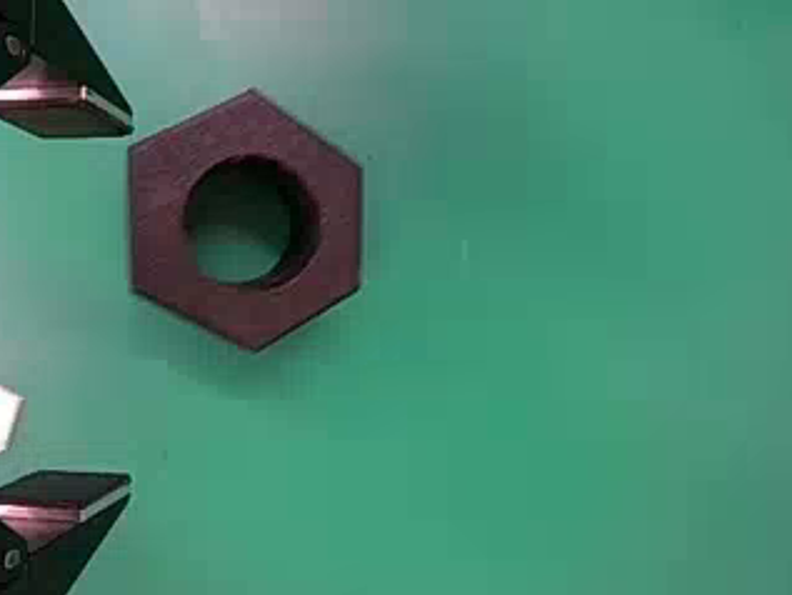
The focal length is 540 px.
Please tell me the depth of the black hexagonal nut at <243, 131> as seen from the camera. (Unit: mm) roughly 194 mm
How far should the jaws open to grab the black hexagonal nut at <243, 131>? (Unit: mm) roughly 84 mm
